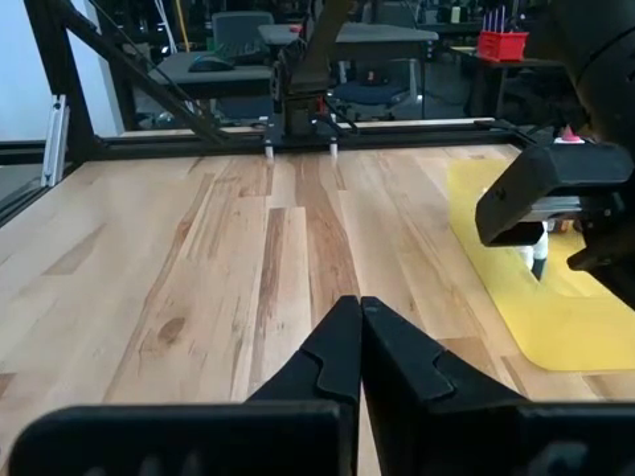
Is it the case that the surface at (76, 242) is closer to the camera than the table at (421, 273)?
No
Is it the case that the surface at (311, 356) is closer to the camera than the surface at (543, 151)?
Yes
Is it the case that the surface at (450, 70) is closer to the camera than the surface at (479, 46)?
No
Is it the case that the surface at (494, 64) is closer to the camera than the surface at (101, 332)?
No
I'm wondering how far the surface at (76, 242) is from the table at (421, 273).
About 37.2 centimetres apart.
